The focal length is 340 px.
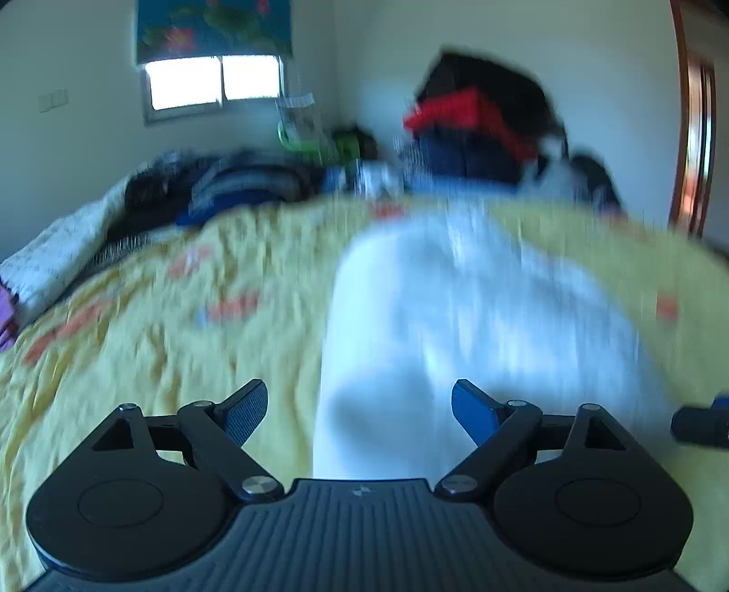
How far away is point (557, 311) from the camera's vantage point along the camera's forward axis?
7.78 inches

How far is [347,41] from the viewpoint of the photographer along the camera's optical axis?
2.270 meters

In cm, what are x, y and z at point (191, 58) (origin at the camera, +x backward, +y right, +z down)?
(-151.1, -105.2, -146.9)

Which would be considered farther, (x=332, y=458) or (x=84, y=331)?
(x=84, y=331)

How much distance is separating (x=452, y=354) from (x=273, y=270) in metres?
0.337

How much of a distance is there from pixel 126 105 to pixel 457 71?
181.0 cm

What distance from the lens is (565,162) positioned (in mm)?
1496

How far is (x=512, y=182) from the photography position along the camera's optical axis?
4.957 feet

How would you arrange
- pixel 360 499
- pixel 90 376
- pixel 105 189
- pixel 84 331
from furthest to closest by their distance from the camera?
pixel 105 189 > pixel 84 331 > pixel 90 376 > pixel 360 499

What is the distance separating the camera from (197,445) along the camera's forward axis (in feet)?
0.231

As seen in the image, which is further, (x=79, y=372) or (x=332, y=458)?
(x=79, y=372)

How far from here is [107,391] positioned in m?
0.253

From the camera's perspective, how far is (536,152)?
1.531 metres

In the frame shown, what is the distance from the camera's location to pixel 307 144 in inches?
78.55

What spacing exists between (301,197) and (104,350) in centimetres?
57.3

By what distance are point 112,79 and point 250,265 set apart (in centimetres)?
181.9

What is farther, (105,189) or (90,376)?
(105,189)

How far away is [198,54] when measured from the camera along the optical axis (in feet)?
5.016

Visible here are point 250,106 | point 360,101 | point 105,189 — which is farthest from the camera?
point 360,101

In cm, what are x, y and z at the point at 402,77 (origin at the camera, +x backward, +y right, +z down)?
(-217.3, 28.8, -164.5)

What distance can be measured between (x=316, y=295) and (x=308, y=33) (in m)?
2.702

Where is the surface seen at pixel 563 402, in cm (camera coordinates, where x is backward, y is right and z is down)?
(-15.2, 10.6, 5.6)

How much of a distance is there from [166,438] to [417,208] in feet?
2.243
